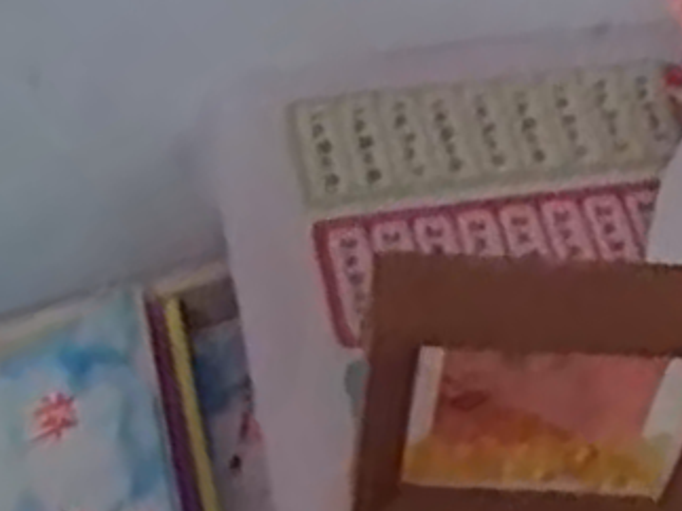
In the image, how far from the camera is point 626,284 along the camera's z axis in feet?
1.491

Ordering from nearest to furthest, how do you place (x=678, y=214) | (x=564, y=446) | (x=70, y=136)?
(x=564, y=446) < (x=678, y=214) < (x=70, y=136)

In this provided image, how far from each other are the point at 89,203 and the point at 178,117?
0.062 m

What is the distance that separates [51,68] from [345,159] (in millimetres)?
139

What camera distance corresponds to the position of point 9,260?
735 millimetres

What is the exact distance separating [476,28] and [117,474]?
0.826 ft

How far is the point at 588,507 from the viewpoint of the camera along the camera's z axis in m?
0.534

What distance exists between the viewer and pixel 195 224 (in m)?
0.741

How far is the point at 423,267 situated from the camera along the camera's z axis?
0.455 metres

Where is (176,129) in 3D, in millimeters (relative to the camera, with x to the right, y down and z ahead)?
(-75, -57, 708)

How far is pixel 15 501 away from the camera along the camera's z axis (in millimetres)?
640

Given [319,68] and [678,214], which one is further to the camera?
[319,68]

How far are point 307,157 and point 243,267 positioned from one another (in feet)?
0.171

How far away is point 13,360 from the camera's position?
67.4 centimetres

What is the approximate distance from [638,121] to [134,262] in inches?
9.77

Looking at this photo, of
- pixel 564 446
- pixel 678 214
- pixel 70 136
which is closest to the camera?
pixel 564 446

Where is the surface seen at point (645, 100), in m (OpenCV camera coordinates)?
(0.128, -0.065, 0.663)

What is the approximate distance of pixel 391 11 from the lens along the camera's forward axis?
27.18 inches

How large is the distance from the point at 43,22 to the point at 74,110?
0.167 ft

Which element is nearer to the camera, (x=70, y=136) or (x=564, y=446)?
(x=564, y=446)

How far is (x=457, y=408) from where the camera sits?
51.6cm

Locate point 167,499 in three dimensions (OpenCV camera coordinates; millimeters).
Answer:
(-68, 96, 614)

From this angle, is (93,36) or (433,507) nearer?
(433,507)
